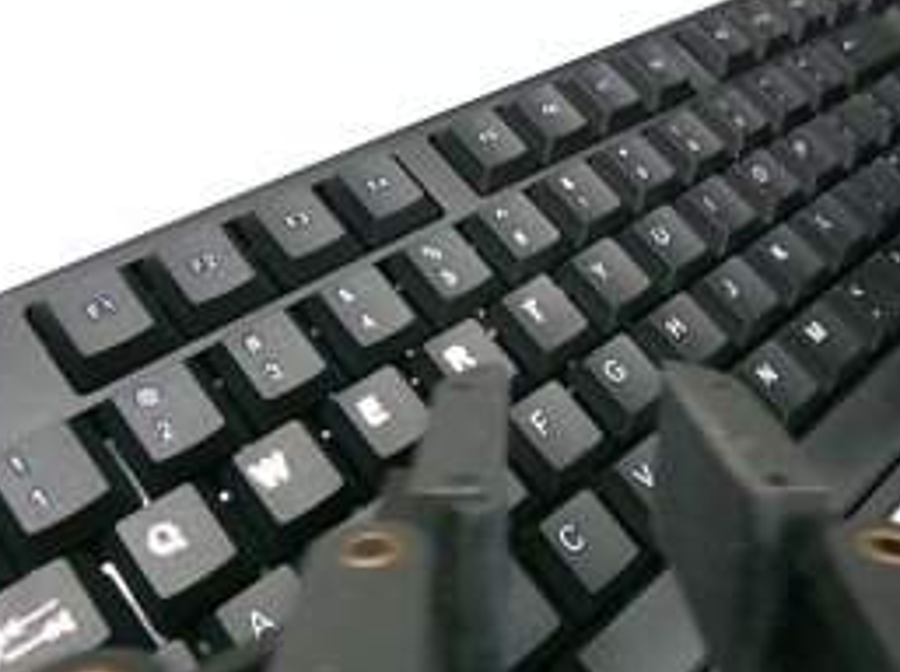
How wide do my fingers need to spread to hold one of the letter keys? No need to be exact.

about 16 mm

